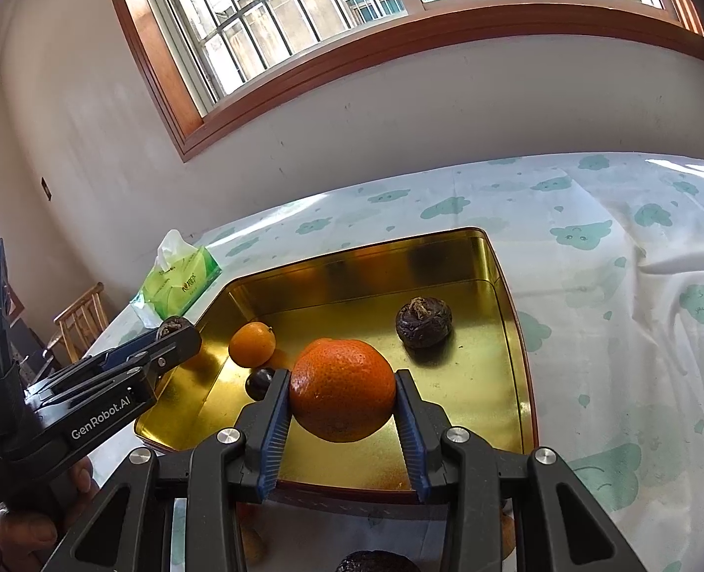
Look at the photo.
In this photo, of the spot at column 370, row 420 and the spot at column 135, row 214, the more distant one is the spot at column 135, row 214.
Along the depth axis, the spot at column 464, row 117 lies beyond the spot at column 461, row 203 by 14.1cm.
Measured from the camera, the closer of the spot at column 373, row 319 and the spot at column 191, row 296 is the spot at column 373, row 319.
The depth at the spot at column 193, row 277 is 40.1cm.
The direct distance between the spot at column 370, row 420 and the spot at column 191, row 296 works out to 38.4cm.
